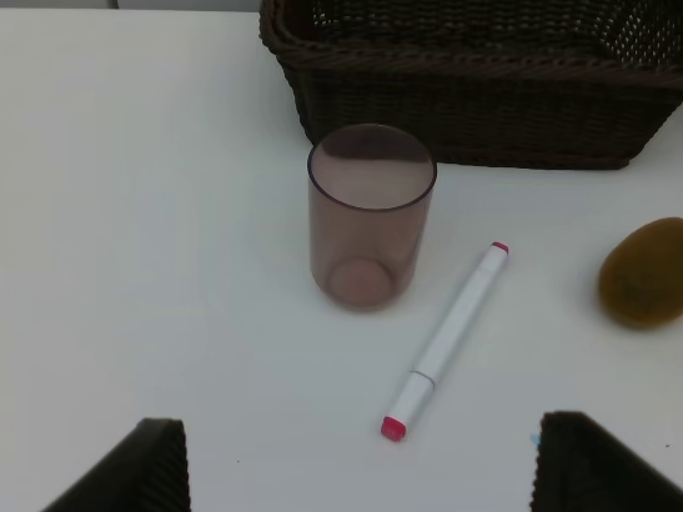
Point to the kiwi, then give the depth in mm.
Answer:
(658, 271), 459 mm

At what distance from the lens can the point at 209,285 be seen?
0.485 m

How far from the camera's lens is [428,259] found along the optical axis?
509mm

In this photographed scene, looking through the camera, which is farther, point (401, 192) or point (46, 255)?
point (46, 255)

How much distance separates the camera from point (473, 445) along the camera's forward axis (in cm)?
42.2

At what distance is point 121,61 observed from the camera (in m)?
0.634

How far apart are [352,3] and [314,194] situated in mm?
312

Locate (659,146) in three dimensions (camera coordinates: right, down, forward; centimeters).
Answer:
(24.9, -8.5, 59.7)

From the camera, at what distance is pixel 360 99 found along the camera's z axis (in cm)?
51.1

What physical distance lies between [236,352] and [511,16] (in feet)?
1.307

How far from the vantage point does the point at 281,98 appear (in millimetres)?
612

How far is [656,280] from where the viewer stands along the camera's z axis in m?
0.458

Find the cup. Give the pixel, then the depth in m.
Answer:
(368, 216), 0.396 m

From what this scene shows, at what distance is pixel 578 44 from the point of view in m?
0.665

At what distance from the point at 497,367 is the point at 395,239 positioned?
10.7 cm

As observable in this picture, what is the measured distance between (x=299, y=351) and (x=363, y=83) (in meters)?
0.180

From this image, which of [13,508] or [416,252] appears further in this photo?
[416,252]

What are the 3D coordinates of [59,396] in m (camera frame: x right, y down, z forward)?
(-0.159, 0.079, 0.430)

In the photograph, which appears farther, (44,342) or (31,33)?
(31,33)
